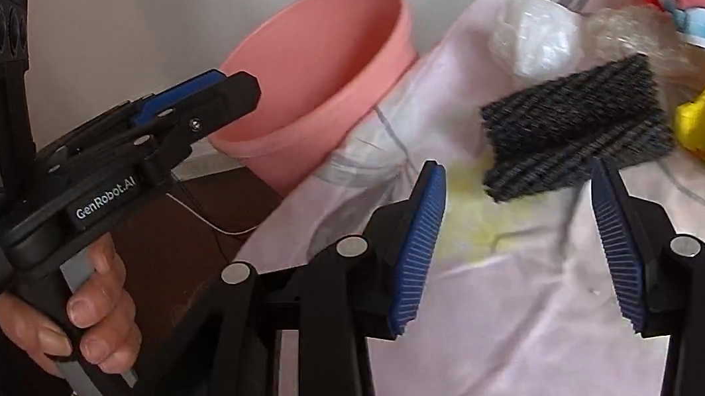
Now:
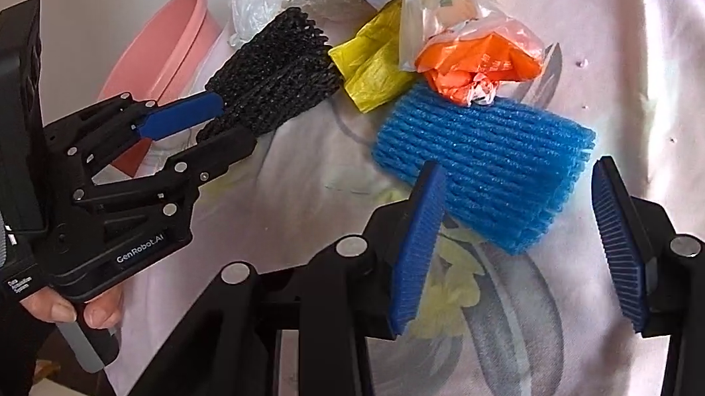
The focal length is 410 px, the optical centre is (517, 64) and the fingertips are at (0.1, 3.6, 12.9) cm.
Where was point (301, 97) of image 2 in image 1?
[640, 151]
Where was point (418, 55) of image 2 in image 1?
out of view
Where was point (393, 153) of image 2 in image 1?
out of view
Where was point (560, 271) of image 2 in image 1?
out of view
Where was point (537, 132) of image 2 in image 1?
out of view
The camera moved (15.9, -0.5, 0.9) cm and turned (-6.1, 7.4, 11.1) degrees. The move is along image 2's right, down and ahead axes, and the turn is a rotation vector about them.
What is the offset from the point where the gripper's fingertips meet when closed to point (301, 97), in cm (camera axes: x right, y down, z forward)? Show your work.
Match in image 1: (640, 151)
Lens distortion: too large to triangulate
Depth ≈ 20.1 cm
Right of the camera ≈ -11.8 cm
Down from the camera ≈ 1.8 cm
From the fingertips = (right, down, depth) − fingertips = (-11.8, 1.8, 20.1) − (0.1, 3.6, 12.9) = (-11.9, -1.8, 7.2) cm
Is that point where the fingertips would close? no
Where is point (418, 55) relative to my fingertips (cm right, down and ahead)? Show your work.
Match in image 1: out of view, so can't triangulate
Depth ≈ 16.5 cm
Right of the camera = (x − centre x) × depth / focal length = (418 − 517) × 16.5 / 410 = -4.0 cm
Down from the camera = (y − centre y) × depth / focal length = (55 − 64) × 16.5 / 410 = -0.4 cm
From the fingertips = (right, down, depth) − fingertips = (-4.0, -0.4, 16.5) − (0.1, 3.6, 12.9) = (-4.1, -4.0, 3.6) cm
Is that point where the fingertips would close? no
